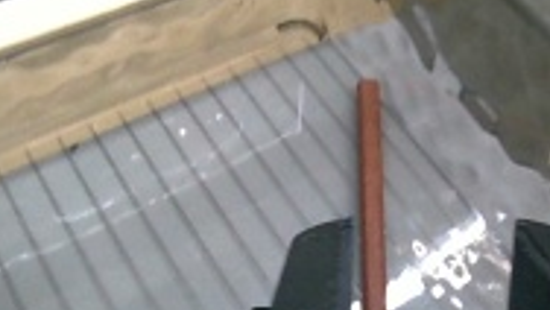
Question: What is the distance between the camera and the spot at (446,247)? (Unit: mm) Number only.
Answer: 190

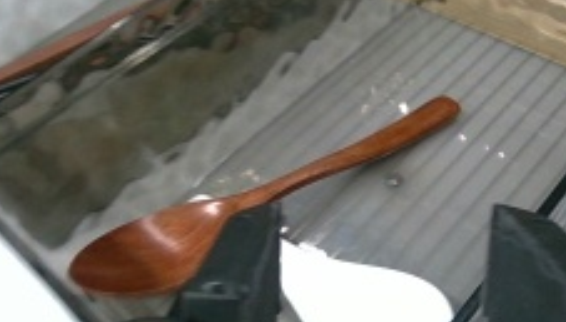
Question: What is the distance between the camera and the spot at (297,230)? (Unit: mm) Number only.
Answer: 235

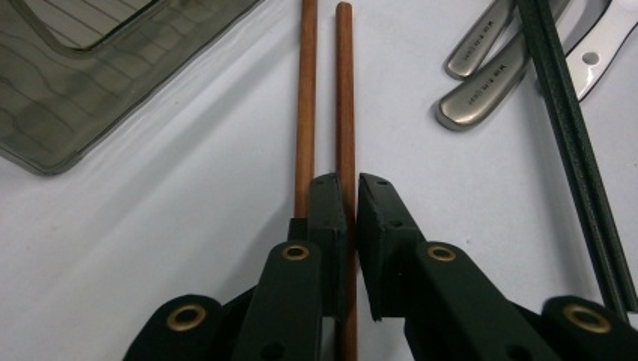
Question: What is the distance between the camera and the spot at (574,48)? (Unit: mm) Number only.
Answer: 142

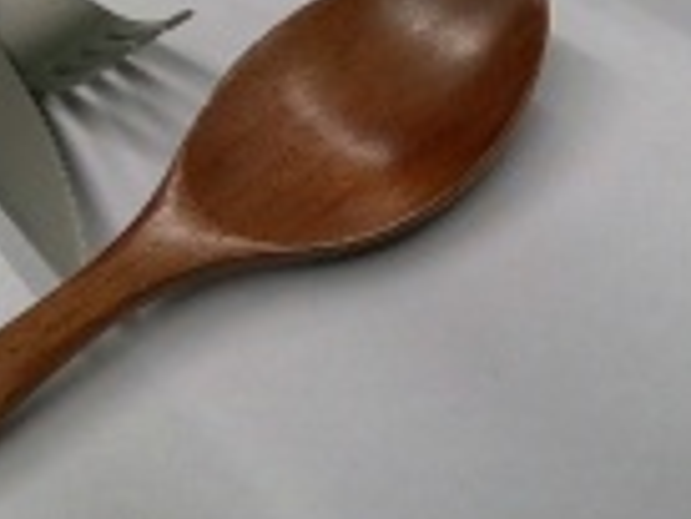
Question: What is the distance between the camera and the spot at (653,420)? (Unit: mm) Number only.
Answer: 147

